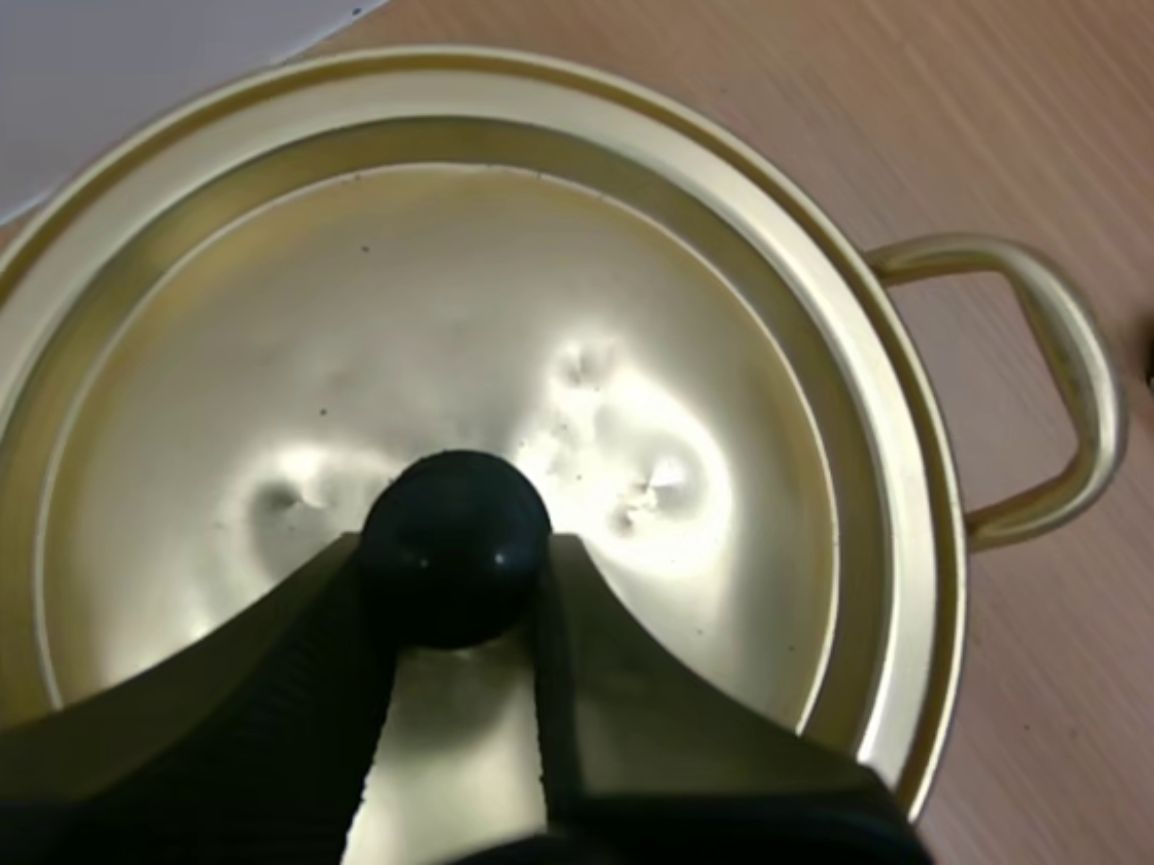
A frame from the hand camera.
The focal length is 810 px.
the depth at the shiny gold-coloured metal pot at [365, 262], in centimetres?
It's about 13.1 centimetres away.
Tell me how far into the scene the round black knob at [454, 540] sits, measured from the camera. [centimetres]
Its depth is about 10.8 centimetres.
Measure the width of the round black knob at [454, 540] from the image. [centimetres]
I'd say 2.6 centimetres.
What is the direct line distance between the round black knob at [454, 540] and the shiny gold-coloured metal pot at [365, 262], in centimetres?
It's about 5.0 centimetres.
